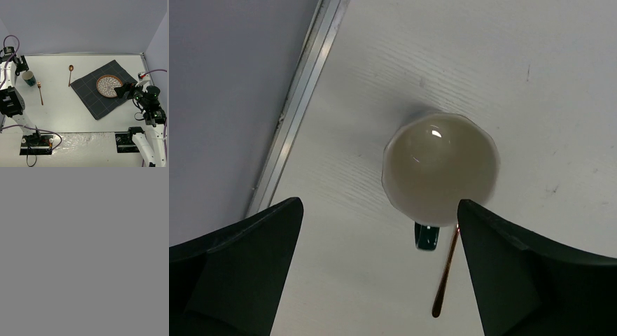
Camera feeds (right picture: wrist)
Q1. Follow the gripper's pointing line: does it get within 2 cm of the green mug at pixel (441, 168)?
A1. no

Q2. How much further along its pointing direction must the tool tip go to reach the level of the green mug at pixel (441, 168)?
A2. 4.6 cm

